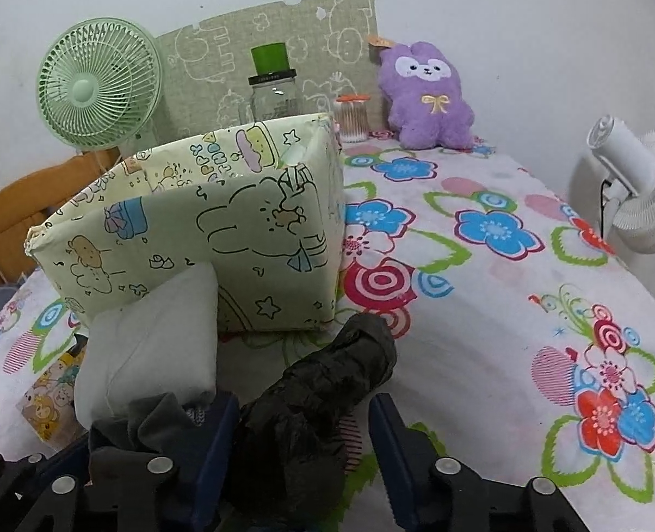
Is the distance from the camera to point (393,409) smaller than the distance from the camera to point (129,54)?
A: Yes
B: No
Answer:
A
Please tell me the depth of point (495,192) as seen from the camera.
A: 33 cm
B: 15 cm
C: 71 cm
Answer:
A
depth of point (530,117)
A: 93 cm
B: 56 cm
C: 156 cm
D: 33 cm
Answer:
B
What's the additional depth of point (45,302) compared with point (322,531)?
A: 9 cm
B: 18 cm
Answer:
B
